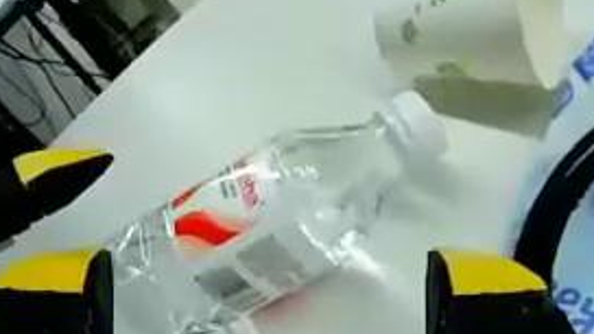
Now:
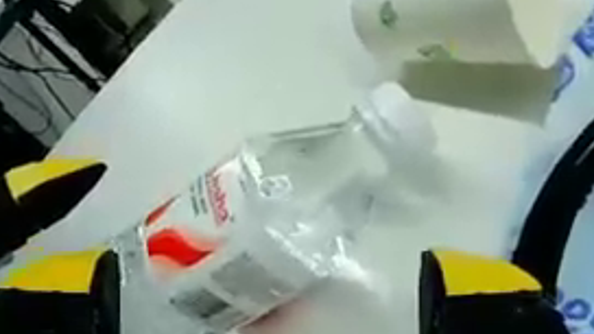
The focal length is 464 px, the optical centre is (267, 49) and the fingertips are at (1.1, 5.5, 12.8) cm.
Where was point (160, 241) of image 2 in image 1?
[188, 222]
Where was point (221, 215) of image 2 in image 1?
[251, 199]
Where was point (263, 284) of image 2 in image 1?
[283, 267]
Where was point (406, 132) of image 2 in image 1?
[424, 137]
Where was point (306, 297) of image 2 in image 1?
[318, 286]
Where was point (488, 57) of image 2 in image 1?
[498, 76]
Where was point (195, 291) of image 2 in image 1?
[220, 269]
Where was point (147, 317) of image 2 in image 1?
[166, 296]
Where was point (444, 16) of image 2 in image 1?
[461, 37]
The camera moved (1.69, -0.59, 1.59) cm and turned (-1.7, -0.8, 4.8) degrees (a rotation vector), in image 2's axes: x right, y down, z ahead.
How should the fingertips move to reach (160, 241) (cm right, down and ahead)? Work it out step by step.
Match in image 1: (188, 222)
Lens distortion: too large to triangulate
Depth ≈ 16.2 cm
Right of the camera ≈ -4.1 cm
Down from the camera ≈ 7.3 cm
From the fingertips = (right, down, depth) - fingertips = (-4.1, 7.3, 16.2) - (1.1, 5.5, 12.8) = (-5.2, 1.8, 3.4) cm
Between the fingers? no
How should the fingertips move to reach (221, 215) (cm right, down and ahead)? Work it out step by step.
Match in image 1: (251, 199)
Lens distortion: small
Without the rotation = (251, 199) rotated by (1.7, 0.8, -4.8) degrees = (270, 184)
Parallax in x = 270 - 221 = 49 px
Pixels from centre = 270 - 267 = 3 px
Depth = (focal length * move right - pixels from centre * move ahead) / parallax = (464 * 1.69 - 3 * 1.59) / 49 = (784.16 - 4.77) / 49 = 779.39 / 49 = 15.9 cm
Right of the camera ≈ -1.7 cm
Down from the camera ≈ 6.0 cm
From the fingertips = (right, down, depth) - fingertips = (-1.7, 6.0, 15.9) - (1.1, 5.5, 12.8) = (-2.8, 0.5, 3.1) cm
Between the fingers? no
